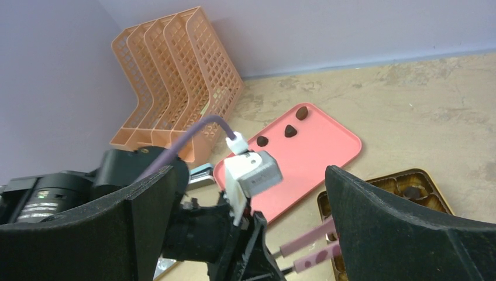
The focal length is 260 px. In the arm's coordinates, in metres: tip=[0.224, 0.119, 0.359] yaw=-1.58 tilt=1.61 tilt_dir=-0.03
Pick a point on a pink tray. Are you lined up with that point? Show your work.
Pink tray: pixel (327, 147)
Where the gripper would land if lowered vertically: below the picture
Gap right in the picture ~ 0.034 m
Gap up in the picture ~ 0.277 m
Picture right, in the arm's axes = (cos(yaw), sin(yaw)) = (cos(-1.58), sin(-1.58)) = (-0.009, -1.000)
Picture up, in the arm's axes = (-sin(yaw), cos(yaw)) = (1.000, -0.009)
Move = gap right * picture right + gap up * picture up = 0.034 * (-0.009, -1.000) + 0.277 * (1.000, -0.009) = (0.277, -0.036) m
Goal = tip + move = (0.224, 0.119) + (0.277, -0.036) = (0.501, 0.083) m
Distance to move = sqrt(0.277**2 + (-0.036)**2) = 0.279 m
Lined up (within 0.02 m)? 0.279 >= 0.02, so no
